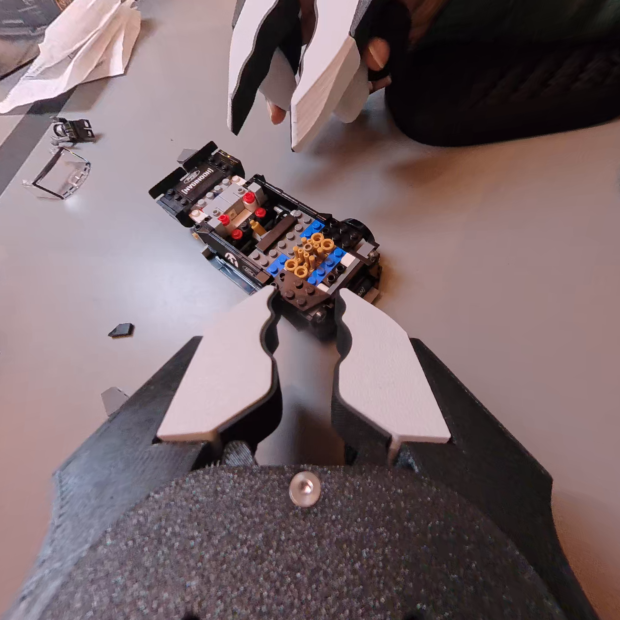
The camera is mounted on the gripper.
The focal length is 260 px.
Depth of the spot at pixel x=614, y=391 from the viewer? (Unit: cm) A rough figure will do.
14 centimeters
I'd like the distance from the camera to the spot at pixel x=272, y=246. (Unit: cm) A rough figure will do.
16 centimeters
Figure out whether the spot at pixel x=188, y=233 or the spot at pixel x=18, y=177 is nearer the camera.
the spot at pixel x=188, y=233
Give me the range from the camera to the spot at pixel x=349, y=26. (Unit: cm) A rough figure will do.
13 centimeters
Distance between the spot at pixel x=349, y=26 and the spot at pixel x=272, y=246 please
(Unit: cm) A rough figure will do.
12 centimeters
